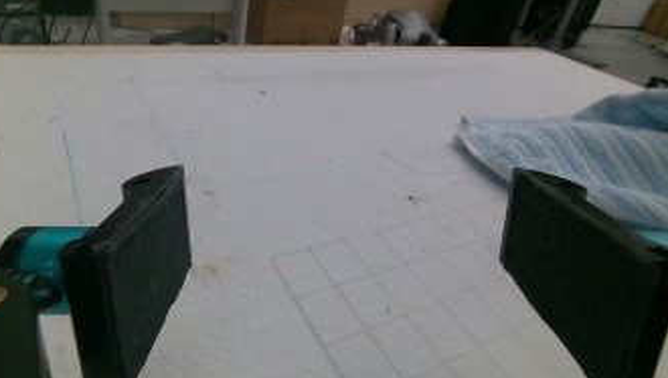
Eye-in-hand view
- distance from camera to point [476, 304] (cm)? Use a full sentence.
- From the lens, point [476, 304] is about 20.0 cm away.
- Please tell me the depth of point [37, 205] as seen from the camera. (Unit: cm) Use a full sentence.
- Point [37, 205] is at a depth of 19.3 cm.
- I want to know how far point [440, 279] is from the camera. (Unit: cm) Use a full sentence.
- The distance between the lens and point [440, 279] is 20.8 cm.
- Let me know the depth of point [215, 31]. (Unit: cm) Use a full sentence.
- Judging by eye, point [215, 31] is 226.3 cm from the camera.
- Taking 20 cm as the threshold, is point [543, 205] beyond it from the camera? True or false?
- False
